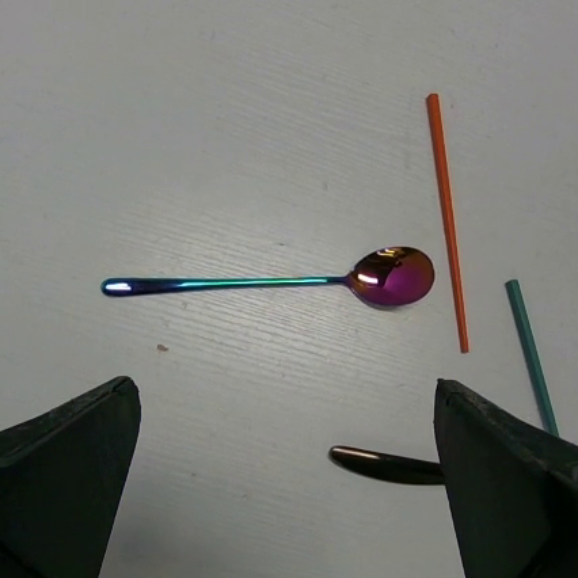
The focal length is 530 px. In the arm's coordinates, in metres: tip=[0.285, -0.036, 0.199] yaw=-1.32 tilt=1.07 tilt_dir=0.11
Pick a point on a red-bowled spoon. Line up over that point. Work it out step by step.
Red-bowled spoon: at (394, 276)
Spot straight below the gripper: (219, 405)
Offset right in the image ≈ 0.106 m
Offset up in the image ≈ 0.082 m
Image right, in the arm's axes = (cos(yaw), sin(yaw)) = (cos(-1.32), sin(-1.32)) = (0.248, -0.969)
Image up, in the arm's axes = (-sin(yaw), cos(yaw)) = (0.969, 0.248)
Move = offset right × image right + offset up × image up = 0.106 × (0.248, -0.969) + 0.082 × (0.969, 0.248) = (0.106, -0.082) m
Goal = tip + move = (0.285, -0.036) + (0.106, -0.082) = (0.391, -0.118) m
Length of the move = √(0.106² + (-0.082)²) = 0.134 m
Lined up before the move (within 0.02 m)? 0.134 ≥ 0.02, so no
